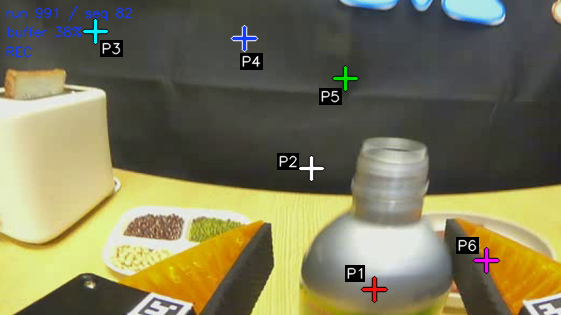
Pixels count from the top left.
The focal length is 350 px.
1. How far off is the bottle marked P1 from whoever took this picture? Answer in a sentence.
The depth of the bottle marked P1 is 4.4 inches.
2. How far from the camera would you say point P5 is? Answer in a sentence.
Point P5 has a depth from the camera of 21.0 inches.
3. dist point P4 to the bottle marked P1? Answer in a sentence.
Taking depth into account, point P4 and the bottle marked P1 are 19.6 inches apart.
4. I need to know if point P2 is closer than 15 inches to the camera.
No
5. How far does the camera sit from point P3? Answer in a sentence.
The distance between the lens and point P3 is 21.0 inches.
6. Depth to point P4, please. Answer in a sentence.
In this image, the depth of point P4 is roughly 20.7 inches.
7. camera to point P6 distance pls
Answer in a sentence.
The photo places point P6 at a depth of 4.3 inches.
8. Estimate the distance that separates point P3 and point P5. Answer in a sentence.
The 3D distance between point P3 and point P5 comes to 18.1 inches.
